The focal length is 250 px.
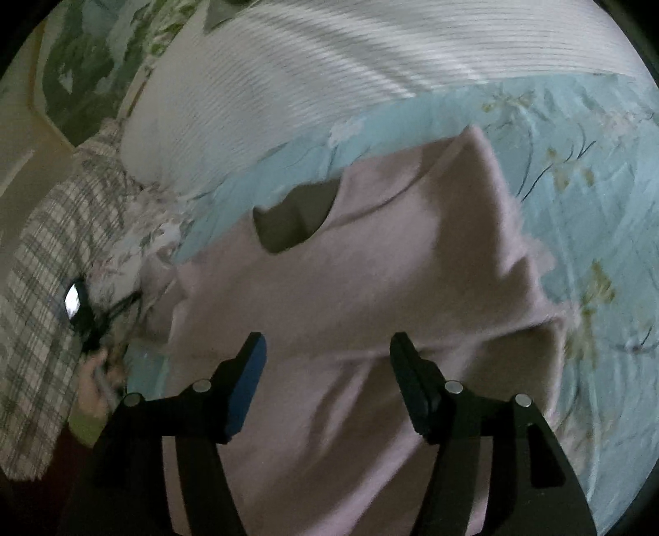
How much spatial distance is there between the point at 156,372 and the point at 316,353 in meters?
0.328

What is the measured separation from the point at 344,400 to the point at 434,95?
0.389 metres

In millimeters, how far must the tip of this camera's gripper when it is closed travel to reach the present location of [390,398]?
66

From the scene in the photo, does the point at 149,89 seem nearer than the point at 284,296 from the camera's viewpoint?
No

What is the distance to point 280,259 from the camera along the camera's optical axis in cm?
29.5

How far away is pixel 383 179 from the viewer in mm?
261

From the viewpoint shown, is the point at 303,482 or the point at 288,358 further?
the point at 288,358

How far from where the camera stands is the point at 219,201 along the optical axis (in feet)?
1.640

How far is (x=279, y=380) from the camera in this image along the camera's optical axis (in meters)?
0.206

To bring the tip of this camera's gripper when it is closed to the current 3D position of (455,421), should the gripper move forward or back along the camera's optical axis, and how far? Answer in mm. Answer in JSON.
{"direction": "back", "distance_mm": 73}

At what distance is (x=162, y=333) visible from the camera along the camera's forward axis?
0.390 meters

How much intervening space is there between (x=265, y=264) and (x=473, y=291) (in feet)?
0.774

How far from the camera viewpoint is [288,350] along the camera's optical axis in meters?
0.219

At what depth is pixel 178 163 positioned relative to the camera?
19.85 inches

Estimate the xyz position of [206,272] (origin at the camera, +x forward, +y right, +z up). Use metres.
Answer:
(0.392, -0.203, -0.004)

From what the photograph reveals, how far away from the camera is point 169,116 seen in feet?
1.283

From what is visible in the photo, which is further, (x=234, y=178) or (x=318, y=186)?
(x=234, y=178)

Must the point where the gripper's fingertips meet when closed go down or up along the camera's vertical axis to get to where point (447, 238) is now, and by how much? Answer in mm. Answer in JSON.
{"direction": "up", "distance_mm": 62}

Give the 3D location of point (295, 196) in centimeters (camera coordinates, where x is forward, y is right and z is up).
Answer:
(30.1, -3.9, 9.0)

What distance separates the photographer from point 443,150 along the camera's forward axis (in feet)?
0.703

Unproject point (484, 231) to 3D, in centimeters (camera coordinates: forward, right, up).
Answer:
(15.8, 11.5, 2.9)

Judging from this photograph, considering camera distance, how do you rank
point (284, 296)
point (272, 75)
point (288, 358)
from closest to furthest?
point (288, 358) < point (284, 296) < point (272, 75)

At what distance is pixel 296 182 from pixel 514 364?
34.0 centimetres

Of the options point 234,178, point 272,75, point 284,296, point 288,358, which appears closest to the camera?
point 288,358

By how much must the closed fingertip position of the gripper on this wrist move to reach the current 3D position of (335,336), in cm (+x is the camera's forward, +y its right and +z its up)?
(7.6, 0.6, -1.9)

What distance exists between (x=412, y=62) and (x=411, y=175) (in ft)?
0.680

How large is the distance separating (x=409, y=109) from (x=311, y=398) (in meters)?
0.369
